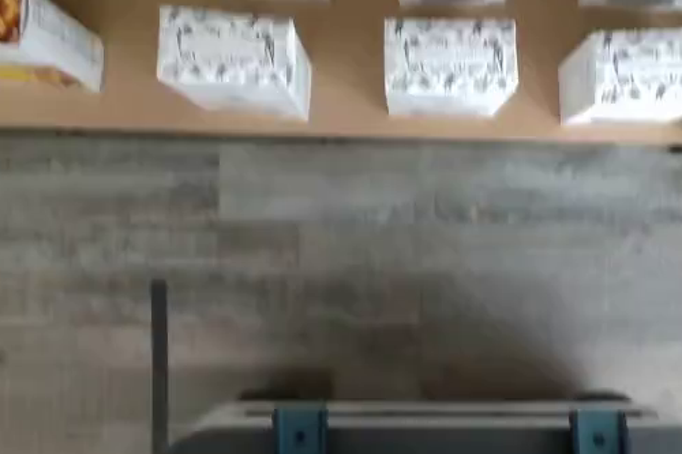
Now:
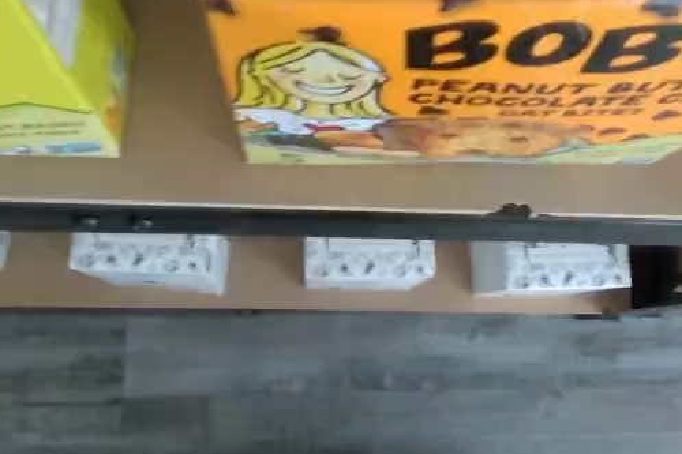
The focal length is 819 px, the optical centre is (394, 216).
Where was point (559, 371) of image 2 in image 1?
[651, 206]
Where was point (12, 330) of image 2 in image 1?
[113, 156]
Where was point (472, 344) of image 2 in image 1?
[559, 178]
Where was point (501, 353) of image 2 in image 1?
[589, 188]
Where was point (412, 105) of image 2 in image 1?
out of view
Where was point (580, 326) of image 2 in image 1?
[675, 161]
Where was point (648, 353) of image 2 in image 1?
out of view
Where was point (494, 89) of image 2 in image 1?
out of view
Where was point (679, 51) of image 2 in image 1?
out of view
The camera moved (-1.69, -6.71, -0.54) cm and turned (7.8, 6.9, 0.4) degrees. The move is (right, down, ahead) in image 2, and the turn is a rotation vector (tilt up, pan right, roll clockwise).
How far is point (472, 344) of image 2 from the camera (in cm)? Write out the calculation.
Same point in image 1: (559, 178)
Lens distortion: small
Without the rotation = (559, 178) rotated by (-7.8, -6.9, -0.4) degrees = (459, 289)
Disparity in y = 289 - 344 = -55 px
Pixels from centre = 289 - 216 = 73 px
Depth = (focal length × move down - pixels from centre × move ahead) / disparity = (819 × (-6.71) - 73 × (-0.54)) / (-55) = (-5495.49 - (-39.42)) / (-55) = -5456.07 / (-55) = 99.2 cm
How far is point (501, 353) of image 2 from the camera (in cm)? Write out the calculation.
Same point in image 1: (589, 188)
Lens distortion: small
Without the rotation = (589, 188) rotated by (-7.8, -6.9, -0.4) degrees = (488, 298)
Disparity in y = 298 - 353 = -55 px
Pixels from centre = 298 - 216 = 82 px
Depth = (focal length × move down - pixels from centre × move ahead) / disparity = (819 × (-6.71) - 82 × (-0.54)) / (-55) = (-5495.49 - (-44.28)) / (-55) = -5451.21 / (-55) = 99.1 cm
